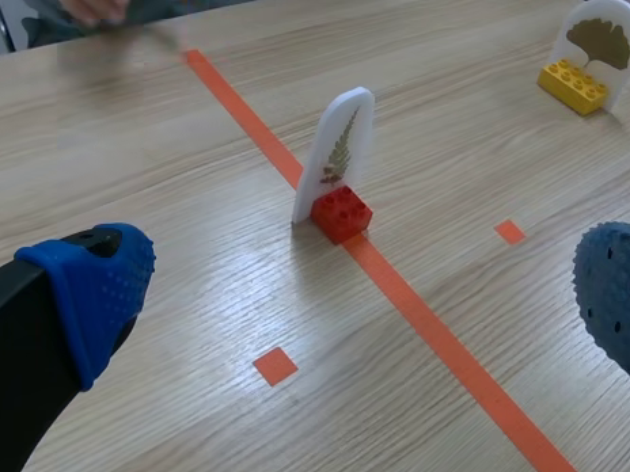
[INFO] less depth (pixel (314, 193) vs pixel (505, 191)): Pixel (314, 193)
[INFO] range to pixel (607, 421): 32.4 cm
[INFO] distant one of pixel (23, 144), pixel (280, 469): Pixel (23, 144)
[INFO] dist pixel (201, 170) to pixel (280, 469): 22.7 cm
